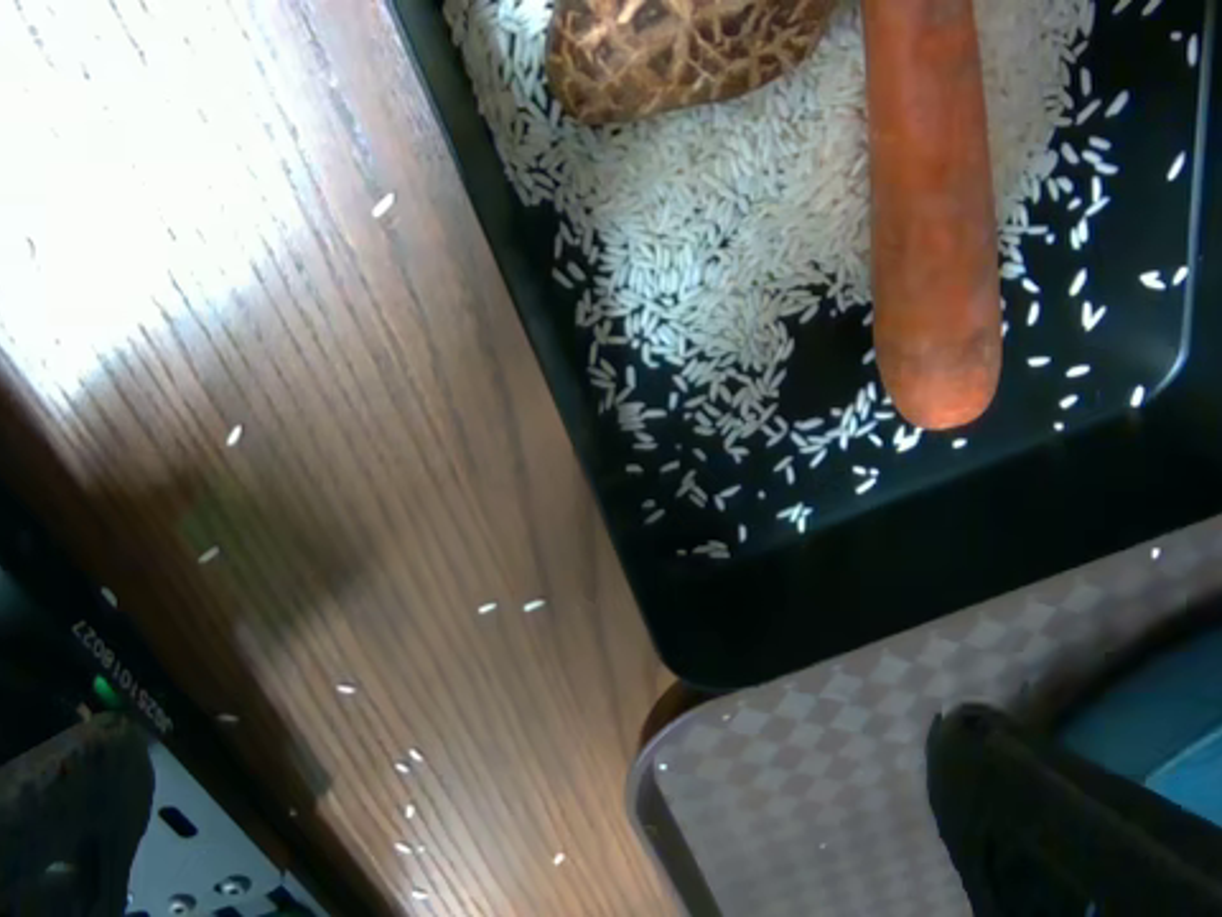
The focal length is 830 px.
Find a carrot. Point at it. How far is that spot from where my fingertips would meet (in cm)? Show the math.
Where the fingertips would meet: pixel (533, 753), depth ≈ 9.5 cm
Carrot: pixel (938, 345), depth ≈ 19.3 cm
Forward = object depth − fingertip depth = 19.3 − 9.5 = 9.8 cm
Right of the fingertips ≈ 9.4 cm
Down from the fingertips ≈ -6.1 cm
Straight-line distance = √(forward² + right² + down²) = √(9.8² + 9.4² + (-6.1)²) = 14.9 cm
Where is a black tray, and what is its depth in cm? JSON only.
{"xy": [1001, 510], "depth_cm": 24.2}
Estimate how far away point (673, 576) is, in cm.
25.2
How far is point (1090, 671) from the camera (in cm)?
30.4
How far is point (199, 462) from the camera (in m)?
0.218
